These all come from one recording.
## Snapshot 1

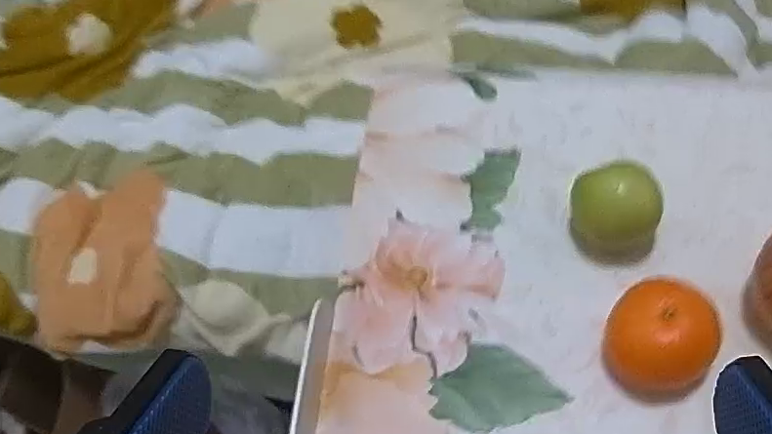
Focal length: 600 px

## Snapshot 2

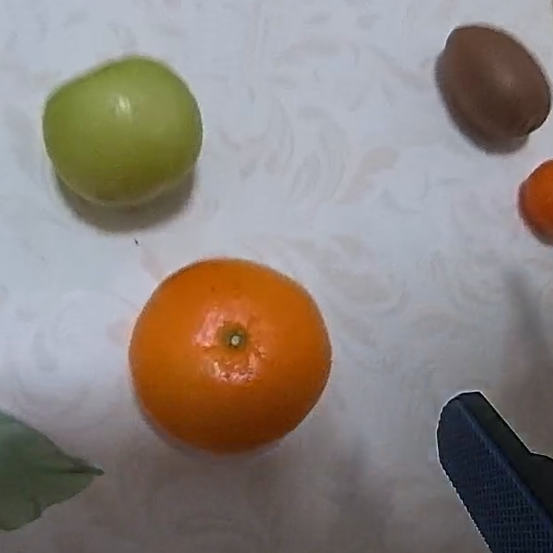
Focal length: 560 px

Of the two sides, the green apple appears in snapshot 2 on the left.
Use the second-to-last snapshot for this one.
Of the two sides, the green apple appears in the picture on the right.
